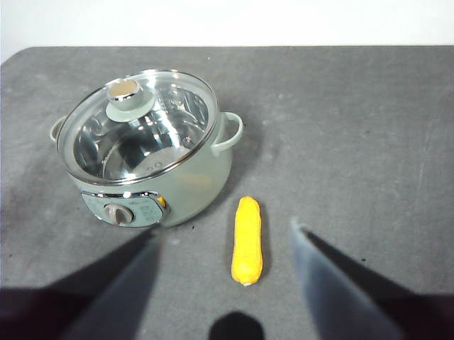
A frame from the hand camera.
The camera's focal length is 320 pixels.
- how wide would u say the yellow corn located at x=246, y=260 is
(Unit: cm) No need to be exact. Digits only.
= 4
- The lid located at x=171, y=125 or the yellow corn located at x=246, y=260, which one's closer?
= yellow corn
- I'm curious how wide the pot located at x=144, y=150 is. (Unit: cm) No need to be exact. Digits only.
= 22
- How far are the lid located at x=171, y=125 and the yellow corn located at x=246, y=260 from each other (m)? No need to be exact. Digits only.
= 0.27
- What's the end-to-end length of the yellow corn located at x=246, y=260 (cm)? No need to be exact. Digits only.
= 13
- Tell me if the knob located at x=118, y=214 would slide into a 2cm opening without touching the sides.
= No.
